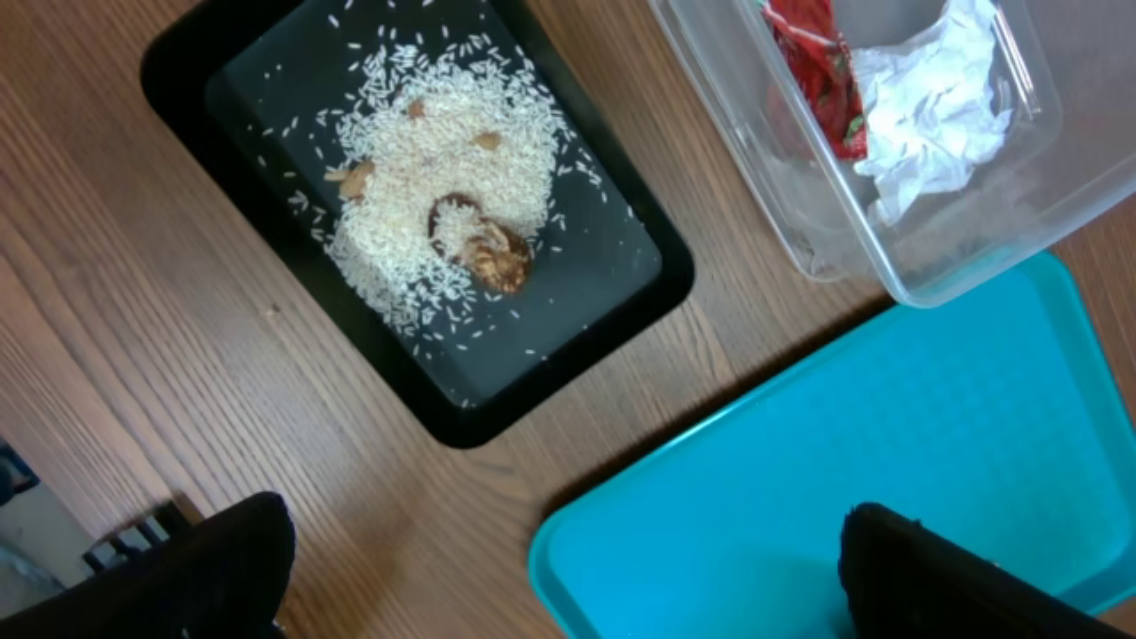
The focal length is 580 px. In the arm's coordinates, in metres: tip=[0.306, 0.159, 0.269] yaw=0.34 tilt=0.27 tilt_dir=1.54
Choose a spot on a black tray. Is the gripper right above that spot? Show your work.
Black tray: at (606, 284)
Where the gripper would land: (526, 287)
Error right in the picture ≈ 0.050 m
Error up in the picture ≈ 0.000 m
Picture right, in the arm's axes = (cos(yaw), sin(yaw)) = (cos(0.34), sin(0.34)) = (0.943, 0.333)
Picture up, in the arm's axes = (-sin(yaw), cos(yaw)) = (-0.333, 0.943)
Move = error right × picture right + error up × picture up = 0.050 × (0.943, 0.333) + 0.000 × (-0.333, 0.943) = (0.047, 0.017) m
Goal = tip + move = (0.306, 0.159) + (0.047, 0.017) = (0.353, 0.176) m
Distance to move = √(0.047² + 0.017²) = 0.050 m
Lined up (within 0.02 m)? 0.050 ≥ 0.02, so no
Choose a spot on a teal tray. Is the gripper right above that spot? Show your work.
Teal tray: at (948, 418)
Where the gripper would land: (526, 287)
Error right in the picture ≈ 0.297 m
Error up in the picture ≈ -0.095 m
Picture right, in the arm's axes = (cos(yaw), sin(yaw)) = (cos(0.34), sin(0.34)) = (0.943, 0.333)
Picture up, in the arm's axes = (-sin(yaw), cos(yaw)) = (-0.333, 0.943)
Move = error right × picture right + error up × picture up = 0.297 × (0.943, 0.333) + (-0.095) × (-0.333, 0.943) = (0.312, 0.009) m
Goal = tip + move = (0.306, 0.159) + (0.312, 0.009) = (0.618, 0.168) m
Distance to move = √(0.312² + 0.009²) = 0.312 m
Lined up (within 0.02 m)? 0.312 ≥ 0.02, so no
